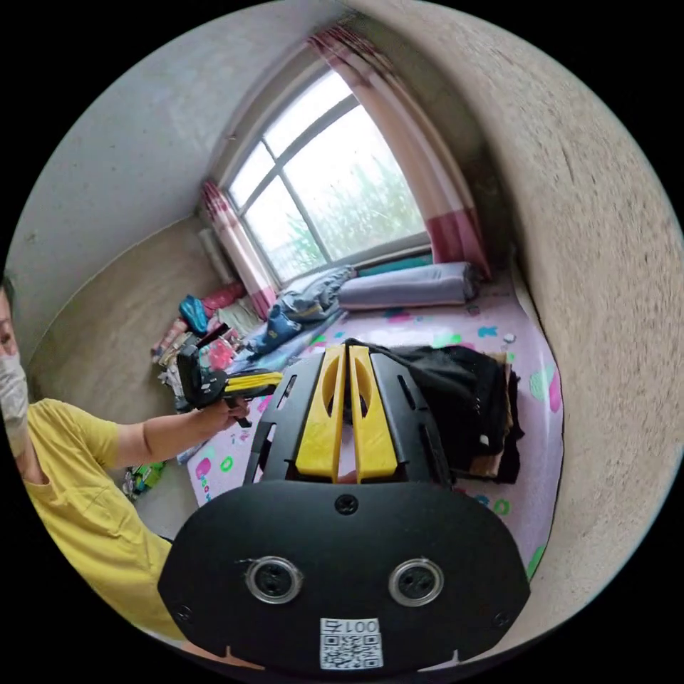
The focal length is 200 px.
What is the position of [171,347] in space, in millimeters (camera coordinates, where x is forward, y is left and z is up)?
(2089, 2304, 10)

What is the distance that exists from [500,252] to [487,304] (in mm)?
520

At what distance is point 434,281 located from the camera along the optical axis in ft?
3.261

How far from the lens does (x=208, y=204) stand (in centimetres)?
190.4

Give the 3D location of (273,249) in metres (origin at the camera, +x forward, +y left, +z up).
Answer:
(2.448, 0.962, 1.334)

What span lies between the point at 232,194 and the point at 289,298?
199.0cm

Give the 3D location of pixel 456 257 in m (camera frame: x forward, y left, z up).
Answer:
(1.031, -0.674, 0.545)

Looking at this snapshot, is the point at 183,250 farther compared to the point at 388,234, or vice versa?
the point at 183,250

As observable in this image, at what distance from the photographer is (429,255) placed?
1.274 metres

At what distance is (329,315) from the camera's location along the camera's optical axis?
150.6cm

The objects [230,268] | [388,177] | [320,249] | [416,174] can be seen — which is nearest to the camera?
[416,174]

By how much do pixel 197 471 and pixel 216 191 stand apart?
3.042 m

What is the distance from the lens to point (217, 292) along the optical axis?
264.7 centimetres

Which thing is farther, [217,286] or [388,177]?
[217,286]

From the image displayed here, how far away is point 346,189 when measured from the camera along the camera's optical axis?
147.5cm

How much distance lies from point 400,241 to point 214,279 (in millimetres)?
2966

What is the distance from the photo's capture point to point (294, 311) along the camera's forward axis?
158.5 cm

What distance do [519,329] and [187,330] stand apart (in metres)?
3.359

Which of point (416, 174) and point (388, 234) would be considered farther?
point (388, 234)

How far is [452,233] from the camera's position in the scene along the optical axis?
0.963 m

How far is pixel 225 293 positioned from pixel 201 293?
52.0 cm

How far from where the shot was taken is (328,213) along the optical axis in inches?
67.45

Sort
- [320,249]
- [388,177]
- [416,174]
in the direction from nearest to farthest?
[416,174] < [388,177] < [320,249]
